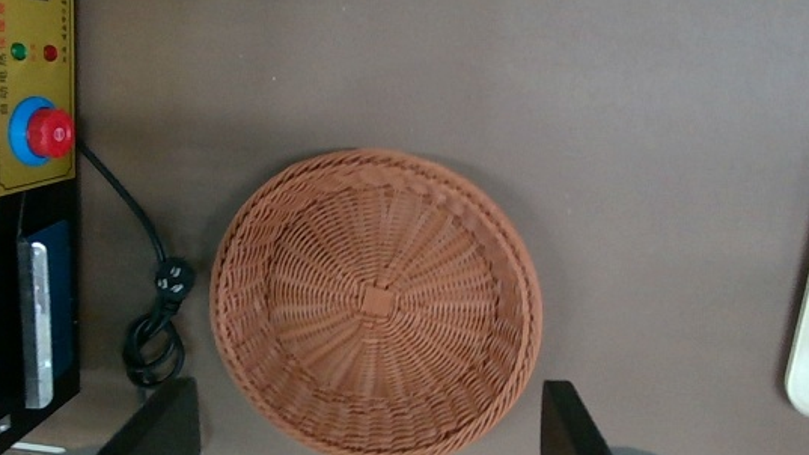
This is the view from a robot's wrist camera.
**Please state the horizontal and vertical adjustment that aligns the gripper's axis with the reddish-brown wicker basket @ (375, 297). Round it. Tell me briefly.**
Move 3 cm to the left and 10 cm down.

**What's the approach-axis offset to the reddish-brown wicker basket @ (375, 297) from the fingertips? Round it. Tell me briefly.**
Close to 37 cm.

